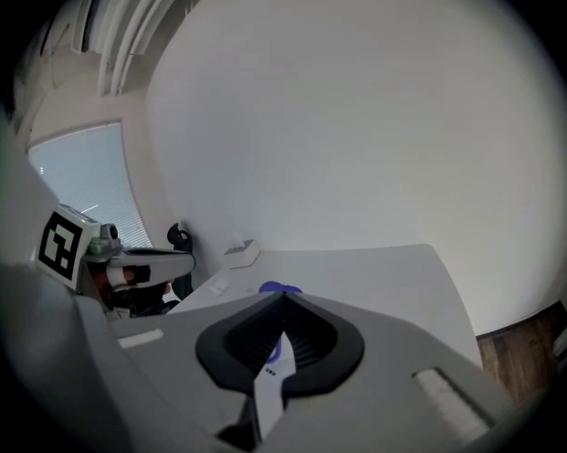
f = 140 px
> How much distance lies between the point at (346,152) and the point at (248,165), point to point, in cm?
about 34.1 cm
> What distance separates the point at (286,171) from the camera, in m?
about 0.424 m
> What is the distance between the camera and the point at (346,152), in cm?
about 31.8 cm
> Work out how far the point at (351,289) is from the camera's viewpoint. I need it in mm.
about 273 mm
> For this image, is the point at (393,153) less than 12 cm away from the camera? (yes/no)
no
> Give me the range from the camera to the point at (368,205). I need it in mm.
about 345 mm
